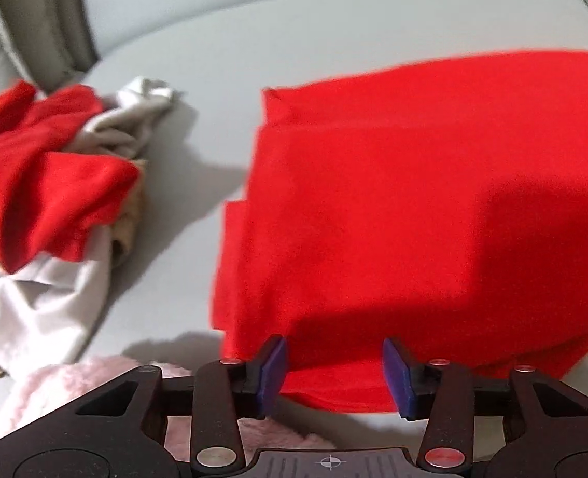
In this image, the depth of the spot at x=309, y=434 is roughly 17 cm.
In this image, the depth of the spot at x=91, y=106 is roughly 31 cm.
In this image, the depth of the spot at x=541, y=7 is roughly 37 cm.
In this image, the depth of the spot at x=78, y=419 is roughly 7 cm.
In this image, the depth of the spot at x=166, y=38 is roughly 54 cm.
In this image, the depth of the spot at x=221, y=78 is roughly 40 cm.
The spot at x=221, y=78 lies at a distance from the spot at x=321, y=417 of about 36 cm.
